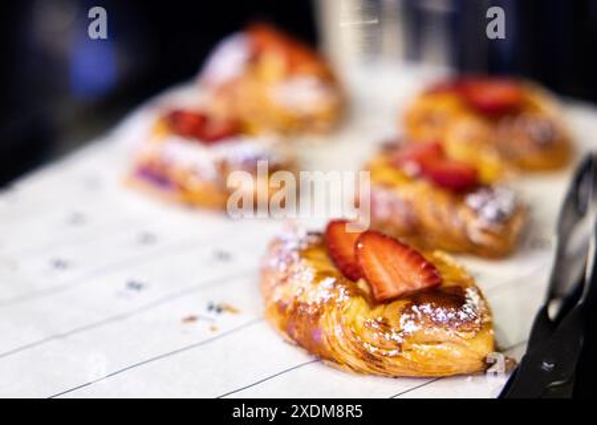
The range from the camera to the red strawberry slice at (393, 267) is 0.57 m.
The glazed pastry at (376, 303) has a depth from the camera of 0.58 m.
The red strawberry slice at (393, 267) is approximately 0.03 m in width.
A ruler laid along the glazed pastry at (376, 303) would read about 0.10 m.
